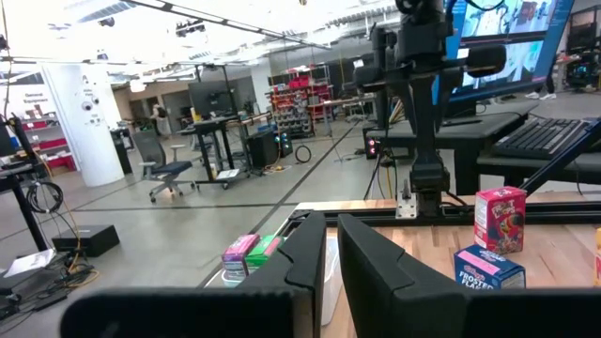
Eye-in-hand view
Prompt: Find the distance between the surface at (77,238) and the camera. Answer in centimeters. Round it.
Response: 244 cm

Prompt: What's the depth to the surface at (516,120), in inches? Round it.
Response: 36 in

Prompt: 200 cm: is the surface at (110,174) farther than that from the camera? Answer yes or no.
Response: yes

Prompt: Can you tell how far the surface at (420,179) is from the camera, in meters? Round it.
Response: 0.67 m

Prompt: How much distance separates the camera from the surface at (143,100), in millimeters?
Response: 4882 mm

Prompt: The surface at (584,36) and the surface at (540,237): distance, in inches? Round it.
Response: 163 in

